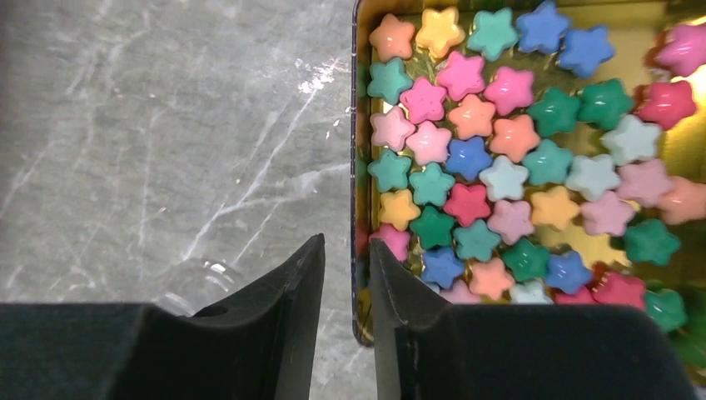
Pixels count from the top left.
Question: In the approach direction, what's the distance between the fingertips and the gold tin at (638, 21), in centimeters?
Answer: ~9.1 centimeters.

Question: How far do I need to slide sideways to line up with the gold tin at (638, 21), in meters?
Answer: 0.137 meters right.

